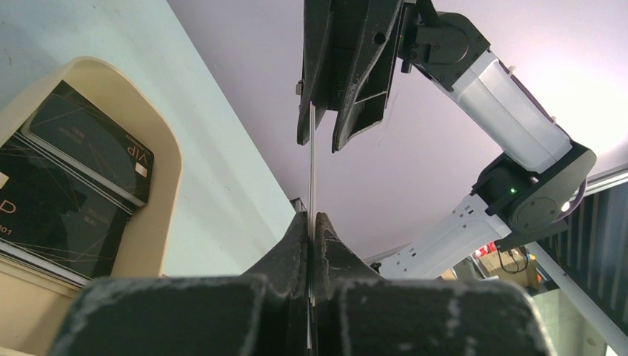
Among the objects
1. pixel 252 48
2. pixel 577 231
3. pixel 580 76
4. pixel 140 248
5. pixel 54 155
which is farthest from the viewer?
pixel 577 231

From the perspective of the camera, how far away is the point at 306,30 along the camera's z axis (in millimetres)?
217

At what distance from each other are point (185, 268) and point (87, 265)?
0.108m

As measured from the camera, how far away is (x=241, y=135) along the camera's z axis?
22.37 inches

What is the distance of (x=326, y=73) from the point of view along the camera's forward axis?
8.98 inches

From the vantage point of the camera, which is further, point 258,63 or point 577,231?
point 577,231

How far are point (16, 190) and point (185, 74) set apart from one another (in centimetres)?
32.3

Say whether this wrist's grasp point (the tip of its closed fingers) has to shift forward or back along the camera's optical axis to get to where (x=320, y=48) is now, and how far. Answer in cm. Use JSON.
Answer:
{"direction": "forward", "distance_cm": 6.3}

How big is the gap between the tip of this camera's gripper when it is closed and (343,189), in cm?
64.4

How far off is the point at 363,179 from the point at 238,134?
0.344 m

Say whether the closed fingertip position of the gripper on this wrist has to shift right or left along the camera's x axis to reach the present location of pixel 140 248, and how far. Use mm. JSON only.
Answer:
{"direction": "left", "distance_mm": 112}

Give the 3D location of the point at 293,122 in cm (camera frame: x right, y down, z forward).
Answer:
(-4.7, -12.1, 67.7)

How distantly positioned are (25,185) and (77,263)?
0.048 m

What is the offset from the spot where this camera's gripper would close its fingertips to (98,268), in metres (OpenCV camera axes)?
(-0.125, 0.034, 0.034)

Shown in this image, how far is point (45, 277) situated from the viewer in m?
0.160

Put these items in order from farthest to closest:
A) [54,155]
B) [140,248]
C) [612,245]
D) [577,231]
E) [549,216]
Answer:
[577,231], [612,245], [549,216], [140,248], [54,155]

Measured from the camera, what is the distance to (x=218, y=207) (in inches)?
15.13

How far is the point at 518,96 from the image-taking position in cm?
34.0

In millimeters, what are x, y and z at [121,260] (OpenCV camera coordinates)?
(-123, 52, 200)

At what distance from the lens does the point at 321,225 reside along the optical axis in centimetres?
12.1

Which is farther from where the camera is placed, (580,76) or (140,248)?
(580,76)

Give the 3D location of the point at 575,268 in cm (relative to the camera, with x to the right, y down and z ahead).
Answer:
(281.4, 96.0, 340.9)

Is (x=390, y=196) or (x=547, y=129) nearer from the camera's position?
(x=547, y=129)

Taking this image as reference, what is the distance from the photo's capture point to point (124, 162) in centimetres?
22.8

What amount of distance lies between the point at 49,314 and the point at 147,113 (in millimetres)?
149

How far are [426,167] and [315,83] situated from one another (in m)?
0.619

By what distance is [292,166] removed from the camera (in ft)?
2.427
